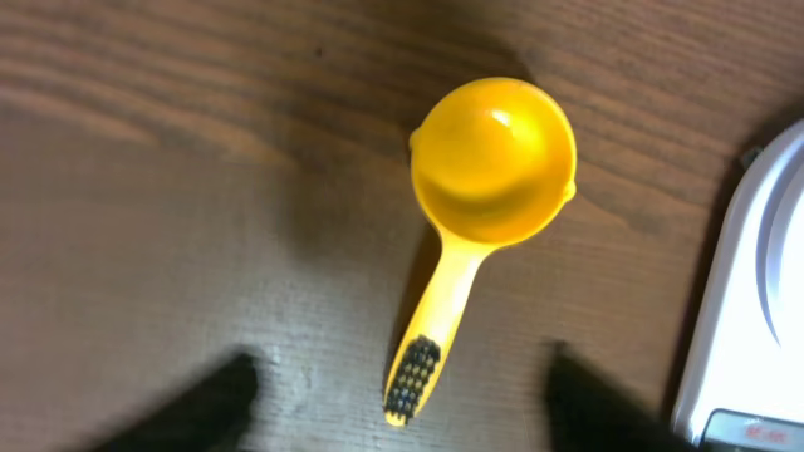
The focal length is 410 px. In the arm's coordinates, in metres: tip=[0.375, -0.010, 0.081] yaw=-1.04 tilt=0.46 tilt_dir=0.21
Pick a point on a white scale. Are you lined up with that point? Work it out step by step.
White scale: pixel (738, 413)
Spot straight below the gripper: (371, 296)
Gap right in the image ≈ 0.170 m
Gap up in the image ≈ -0.054 m
Image right, in the arm's axes = (cos(yaw), sin(yaw)) = (cos(-1.04), sin(-1.04)) = (0.506, -0.862)
Image up, in the arm's axes = (-sin(yaw), cos(yaw)) = (0.862, 0.506)
Move = gap right × image right + gap up × image up = 0.170 × (0.506, -0.862) + (-0.054) × (0.862, 0.506) = (0.039, -0.174) m
Goal = tip + move = (0.375, -0.010) + (0.039, -0.174) = (0.414, -0.184) m
Length of the move = √(0.039² + (-0.174)²) = 0.178 m
Lined up (within 0.02 m)? 0.178 ≥ 0.02, so no
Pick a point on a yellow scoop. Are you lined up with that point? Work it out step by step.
Yellow scoop: pixel (493, 142)
Spot straight below the gripper: (371, 296)
Gap right in the image ≈ 0.053 m
Gap up in the image ≈ 0.070 m
Image right, in the arm's axes = (cos(yaw), sin(yaw)) = (cos(-1.04), sin(-1.04)) = (0.506, -0.862)
Image up, in the arm's axes = (-sin(yaw), cos(yaw)) = (0.862, 0.506)
Move = gap right × image right + gap up × image up = 0.053 × (0.506, -0.862) + 0.070 × (0.862, 0.506) = (0.087, -0.010) m
Goal = tip + move = (0.375, -0.010) + (0.087, -0.010) = (0.462, -0.020) m
Length of the move = √(0.087² + (-0.010)²) = 0.088 m
Lined up (within 0.02 m)? 0.088 ≥ 0.02, so no
